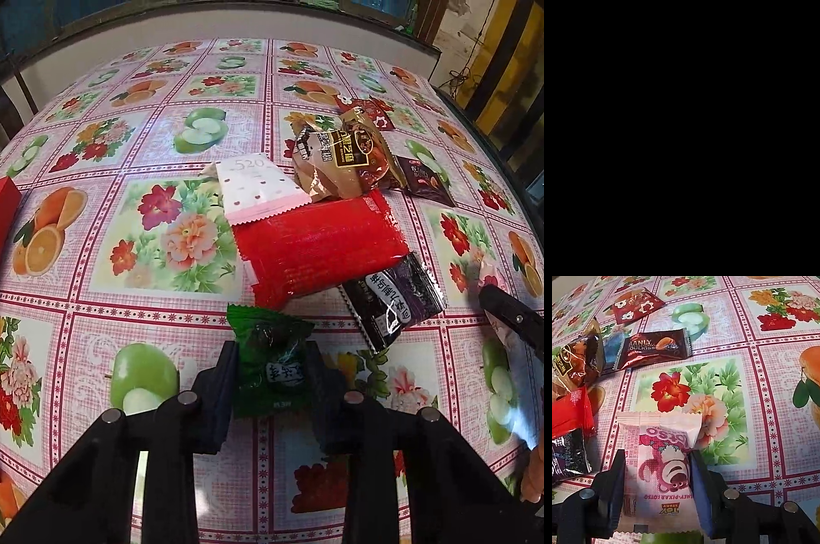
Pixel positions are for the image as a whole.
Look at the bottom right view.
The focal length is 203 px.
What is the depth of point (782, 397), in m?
0.125
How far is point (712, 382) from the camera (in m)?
0.157
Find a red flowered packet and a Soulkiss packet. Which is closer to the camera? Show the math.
Red flowered packet: at (636, 306), depth ≈ 26.3 cm
Soulkiss packet: at (655, 349), depth ≈ 19.4 cm
Compare the depths: 19.4 < 26.3
Answer: Soulkiss packet
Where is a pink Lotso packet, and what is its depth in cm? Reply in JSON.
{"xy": [663, 465], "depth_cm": 10.3}
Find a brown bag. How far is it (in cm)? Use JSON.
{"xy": [579, 363], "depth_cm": 19.7}
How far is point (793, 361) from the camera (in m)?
0.136
